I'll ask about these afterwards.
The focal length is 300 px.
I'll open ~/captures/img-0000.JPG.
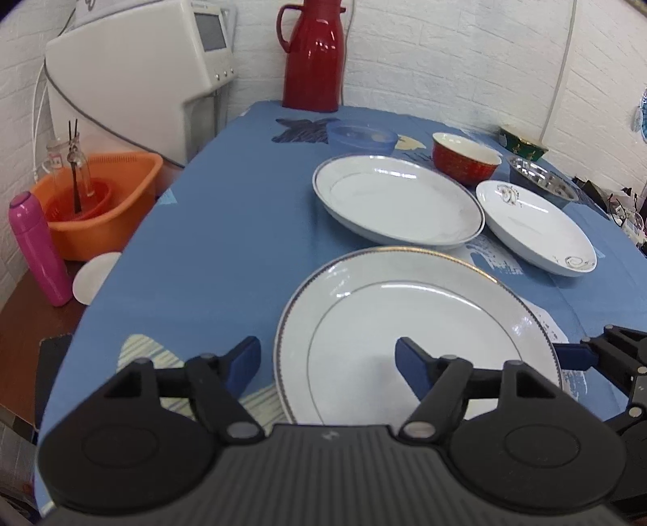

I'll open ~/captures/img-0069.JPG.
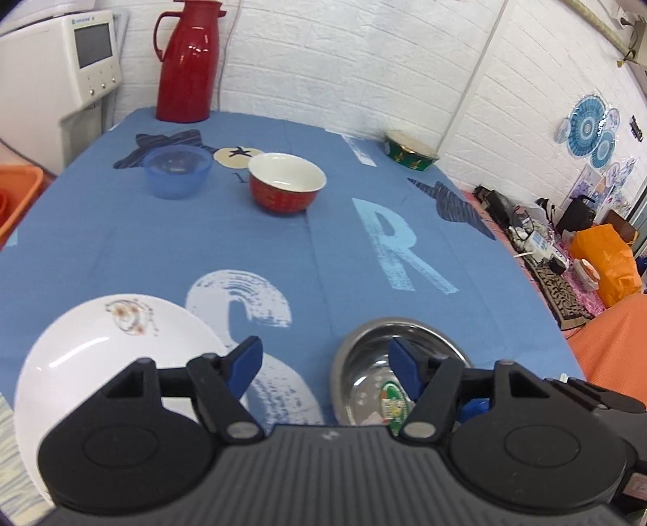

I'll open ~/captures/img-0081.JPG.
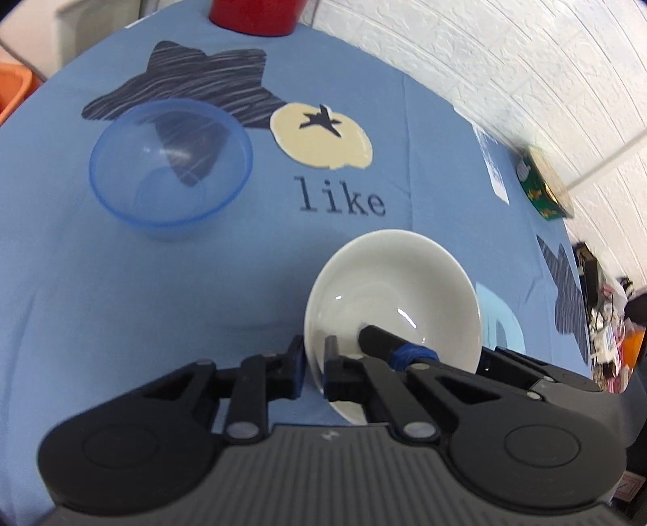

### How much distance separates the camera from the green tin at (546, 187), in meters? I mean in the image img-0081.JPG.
0.406

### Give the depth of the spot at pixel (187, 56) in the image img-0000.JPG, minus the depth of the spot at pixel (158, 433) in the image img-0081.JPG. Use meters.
0.356

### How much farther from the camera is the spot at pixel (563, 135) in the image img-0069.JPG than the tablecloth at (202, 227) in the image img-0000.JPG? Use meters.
0.609

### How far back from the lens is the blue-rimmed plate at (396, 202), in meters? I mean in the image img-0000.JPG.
0.312

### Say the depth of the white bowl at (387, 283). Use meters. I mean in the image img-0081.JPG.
0.186

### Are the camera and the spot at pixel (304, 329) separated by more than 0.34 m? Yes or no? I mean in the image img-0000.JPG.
No

